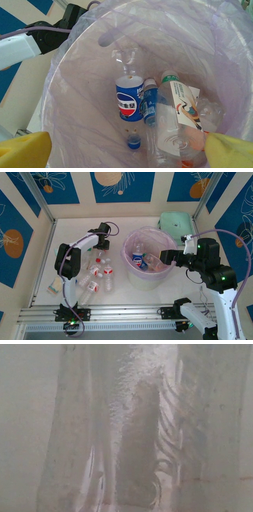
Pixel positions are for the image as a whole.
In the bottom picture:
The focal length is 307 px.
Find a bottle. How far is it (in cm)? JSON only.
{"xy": [140, 461], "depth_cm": 11.8}
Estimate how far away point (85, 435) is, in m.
0.123
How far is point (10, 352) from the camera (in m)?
0.128
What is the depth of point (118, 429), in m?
0.119
